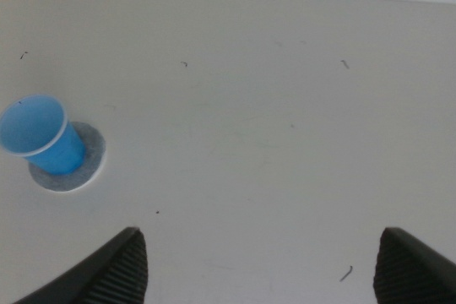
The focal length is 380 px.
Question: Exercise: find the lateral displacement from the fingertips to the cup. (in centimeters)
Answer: 22.3 to the left

